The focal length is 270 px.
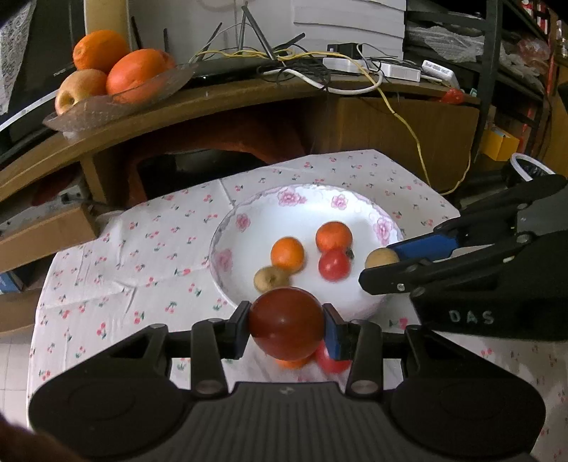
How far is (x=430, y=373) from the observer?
0.197 feet

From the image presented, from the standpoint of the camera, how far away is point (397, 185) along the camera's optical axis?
1.185ft

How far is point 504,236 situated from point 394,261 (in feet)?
0.257

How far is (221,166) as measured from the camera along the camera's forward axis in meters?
0.449

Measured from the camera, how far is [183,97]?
0.313 metres

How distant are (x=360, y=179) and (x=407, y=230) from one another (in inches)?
4.64

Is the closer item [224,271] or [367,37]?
[224,271]

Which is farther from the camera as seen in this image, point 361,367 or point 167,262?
point 167,262

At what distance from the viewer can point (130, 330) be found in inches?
8.38

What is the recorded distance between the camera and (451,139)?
0.511 m

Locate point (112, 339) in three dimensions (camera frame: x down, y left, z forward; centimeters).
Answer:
(9.0, 16.8, 20.4)

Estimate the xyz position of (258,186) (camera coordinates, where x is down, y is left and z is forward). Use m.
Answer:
(-0.086, 0.038, 0.370)

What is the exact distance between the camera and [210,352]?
3.06 inches

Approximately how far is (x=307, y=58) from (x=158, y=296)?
49.4 cm

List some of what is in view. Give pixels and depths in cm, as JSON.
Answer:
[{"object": "flowered white plate", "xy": [287, 197], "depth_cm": 30.6}, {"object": "cherry-print cloth", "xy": [141, 256], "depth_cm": 28.3}, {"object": "dark red tomato", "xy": [284, 320], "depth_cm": 12.6}, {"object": "small brown fruit", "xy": [378, 256], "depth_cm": 17.0}, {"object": "apple", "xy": [85, 86], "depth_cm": 21.2}, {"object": "curved wooden shelf", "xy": [220, 103], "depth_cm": 31.0}]

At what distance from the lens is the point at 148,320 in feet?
0.729

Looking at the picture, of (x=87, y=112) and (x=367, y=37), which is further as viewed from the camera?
(x=367, y=37)

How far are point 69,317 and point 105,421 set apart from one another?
27.0 centimetres
